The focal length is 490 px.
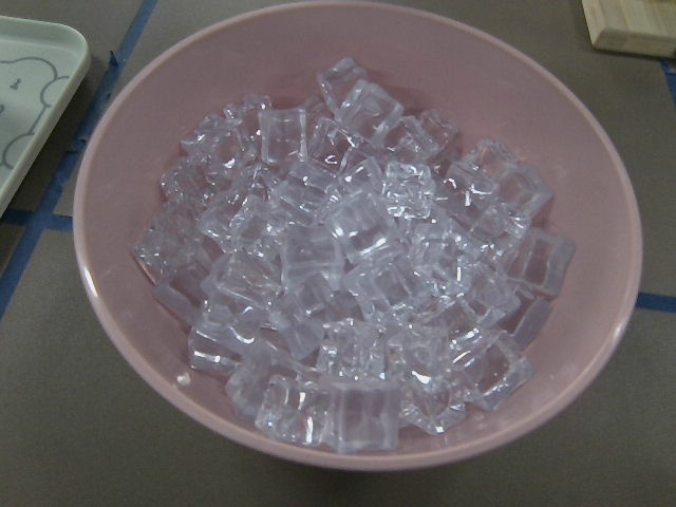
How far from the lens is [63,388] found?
9.02 inches

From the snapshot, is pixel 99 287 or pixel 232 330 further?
pixel 232 330

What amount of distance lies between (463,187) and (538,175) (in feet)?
0.11

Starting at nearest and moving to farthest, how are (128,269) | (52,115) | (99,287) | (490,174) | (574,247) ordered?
(99,287) → (128,269) → (574,247) → (490,174) → (52,115)

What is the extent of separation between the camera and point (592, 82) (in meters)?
0.36

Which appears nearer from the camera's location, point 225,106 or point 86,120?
point 225,106

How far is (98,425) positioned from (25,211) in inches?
5.19

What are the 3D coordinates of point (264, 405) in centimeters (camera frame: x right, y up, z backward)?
(-2.4, -4.9, -16.2)

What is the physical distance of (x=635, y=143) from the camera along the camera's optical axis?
33.1 centimetres

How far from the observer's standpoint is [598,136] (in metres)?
0.20

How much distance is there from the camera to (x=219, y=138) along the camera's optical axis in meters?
0.23

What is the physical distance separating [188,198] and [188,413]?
0.11 meters

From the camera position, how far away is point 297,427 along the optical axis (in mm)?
159

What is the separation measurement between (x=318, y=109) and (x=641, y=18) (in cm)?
29.3

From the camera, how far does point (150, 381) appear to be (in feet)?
0.45

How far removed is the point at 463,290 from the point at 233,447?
4.86 inches

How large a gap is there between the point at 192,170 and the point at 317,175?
0.183ft

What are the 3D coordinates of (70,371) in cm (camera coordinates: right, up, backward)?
(-12.8, -5.5, -23.3)

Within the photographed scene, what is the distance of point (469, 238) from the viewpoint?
0.21 m

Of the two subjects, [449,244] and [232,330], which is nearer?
[232,330]

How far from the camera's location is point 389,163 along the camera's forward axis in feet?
0.74

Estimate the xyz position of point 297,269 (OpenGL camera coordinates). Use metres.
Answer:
(-0.017, -0.006, -0.199)

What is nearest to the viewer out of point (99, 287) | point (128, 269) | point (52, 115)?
point (99, 287)
